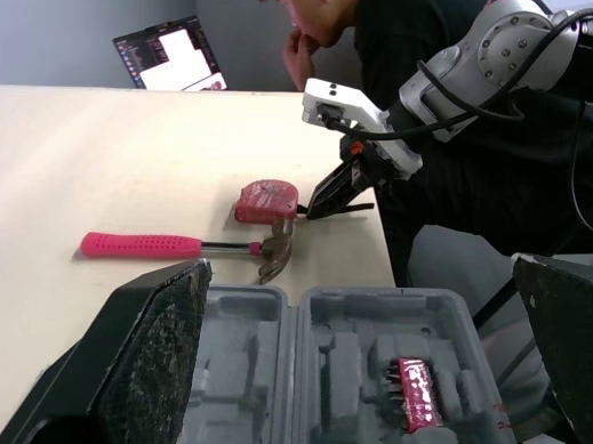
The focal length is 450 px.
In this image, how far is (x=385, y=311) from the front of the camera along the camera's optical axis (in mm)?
322

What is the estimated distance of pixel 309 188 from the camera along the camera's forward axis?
0.479 m

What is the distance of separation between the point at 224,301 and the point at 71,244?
6.74 inches

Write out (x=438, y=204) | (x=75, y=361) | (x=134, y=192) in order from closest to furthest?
(x=75, y=361)
(x=134, y=192)
(x=438, y=204)

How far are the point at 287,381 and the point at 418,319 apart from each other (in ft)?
0.355

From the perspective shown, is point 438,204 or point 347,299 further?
point 438,204

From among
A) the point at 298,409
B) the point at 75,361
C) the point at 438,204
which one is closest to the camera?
the point at 75,361

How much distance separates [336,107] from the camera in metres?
0.352

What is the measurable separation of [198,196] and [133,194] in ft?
0.225

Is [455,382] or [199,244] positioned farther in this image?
[199,244]

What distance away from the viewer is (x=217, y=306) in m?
0.330

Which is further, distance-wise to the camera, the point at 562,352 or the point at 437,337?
the point at 437,337

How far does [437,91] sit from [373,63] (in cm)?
49.3

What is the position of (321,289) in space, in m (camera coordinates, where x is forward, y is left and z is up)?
(0.327, -0.019, -0.049)

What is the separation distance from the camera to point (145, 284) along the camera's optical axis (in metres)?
0.078

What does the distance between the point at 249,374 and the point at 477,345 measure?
0.147 meters

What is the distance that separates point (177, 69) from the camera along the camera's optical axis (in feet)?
3.506

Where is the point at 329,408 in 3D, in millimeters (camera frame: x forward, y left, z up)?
(260, -20, -109)

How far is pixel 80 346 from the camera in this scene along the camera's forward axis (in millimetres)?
65

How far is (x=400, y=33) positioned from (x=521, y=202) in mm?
414

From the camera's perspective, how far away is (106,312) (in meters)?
0.072

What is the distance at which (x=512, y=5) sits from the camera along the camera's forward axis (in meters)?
0.297

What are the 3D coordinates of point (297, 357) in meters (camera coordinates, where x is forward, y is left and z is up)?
(0.284, -0.001, -0.086)
